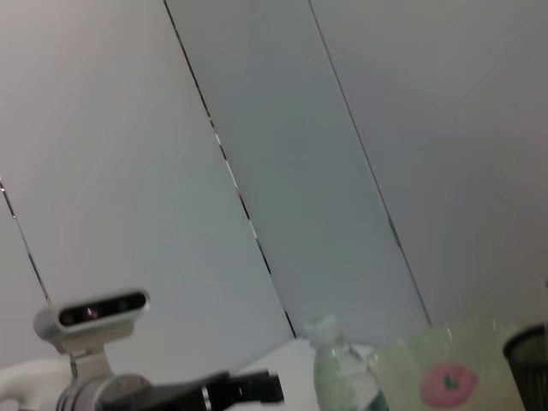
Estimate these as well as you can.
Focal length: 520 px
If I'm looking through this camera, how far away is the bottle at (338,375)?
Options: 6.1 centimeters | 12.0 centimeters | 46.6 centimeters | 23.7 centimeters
46.6 centimeters
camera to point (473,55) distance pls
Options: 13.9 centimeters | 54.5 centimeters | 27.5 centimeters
54.5 centimeters
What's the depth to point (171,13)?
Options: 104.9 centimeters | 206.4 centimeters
104.9 centimeters
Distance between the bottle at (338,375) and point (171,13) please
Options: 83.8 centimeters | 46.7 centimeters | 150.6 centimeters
83.8 centimeters
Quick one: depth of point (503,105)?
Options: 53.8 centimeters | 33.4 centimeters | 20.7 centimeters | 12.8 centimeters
53.8 centimeters
